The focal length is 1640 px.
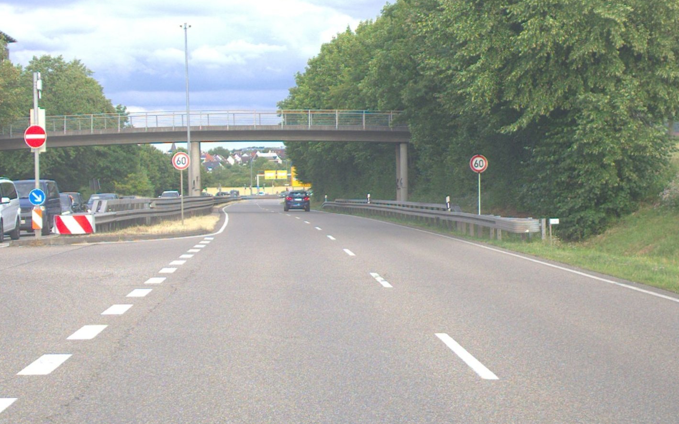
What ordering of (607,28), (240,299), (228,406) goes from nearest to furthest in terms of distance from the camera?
(228,406) < (240,299) < (607,28)

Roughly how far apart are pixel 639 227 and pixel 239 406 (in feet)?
117

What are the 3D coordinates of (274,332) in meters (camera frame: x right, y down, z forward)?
(-0.67, 1.24, 16.93)

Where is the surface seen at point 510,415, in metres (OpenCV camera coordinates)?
(1.15, 1.36, 11.07)

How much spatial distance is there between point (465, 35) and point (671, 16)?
5.98m

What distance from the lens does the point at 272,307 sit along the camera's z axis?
20428mm

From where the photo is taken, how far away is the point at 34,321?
60.2 feet

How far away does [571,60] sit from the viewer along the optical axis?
1850 inches

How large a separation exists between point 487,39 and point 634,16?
4.65 m

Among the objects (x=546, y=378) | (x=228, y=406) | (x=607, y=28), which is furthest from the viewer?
(x=607, y=28)

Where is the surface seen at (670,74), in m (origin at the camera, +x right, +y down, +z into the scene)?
(9.46, -3.89, 47.16)

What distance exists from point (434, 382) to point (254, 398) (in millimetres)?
1783

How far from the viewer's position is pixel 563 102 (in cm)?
4729

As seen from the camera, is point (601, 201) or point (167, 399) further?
point (601, 201)

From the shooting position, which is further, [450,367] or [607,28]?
[607,28]

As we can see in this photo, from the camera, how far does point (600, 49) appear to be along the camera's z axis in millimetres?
45549

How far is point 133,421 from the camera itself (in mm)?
10555

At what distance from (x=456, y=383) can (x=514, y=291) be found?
11.2m

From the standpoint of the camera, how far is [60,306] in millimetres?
20615

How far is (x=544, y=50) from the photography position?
1818 inches

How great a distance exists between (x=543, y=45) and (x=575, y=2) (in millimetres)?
1601

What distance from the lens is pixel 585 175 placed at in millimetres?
48814
